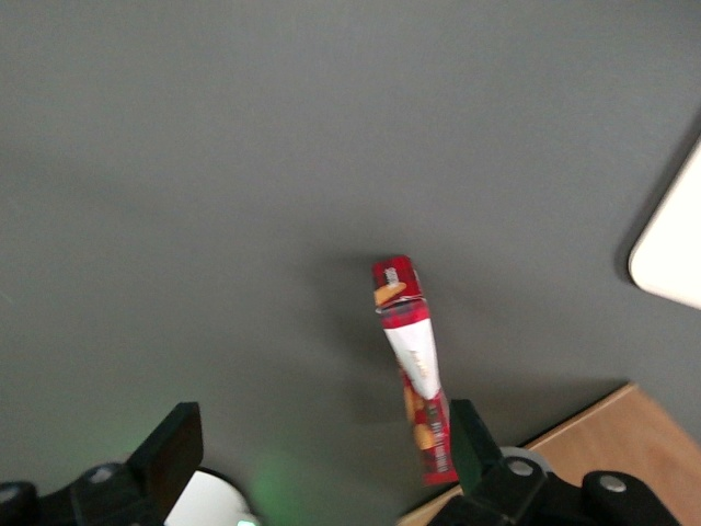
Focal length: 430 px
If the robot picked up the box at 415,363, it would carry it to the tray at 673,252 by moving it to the right in the frame.
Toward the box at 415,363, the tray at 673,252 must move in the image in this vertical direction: down.
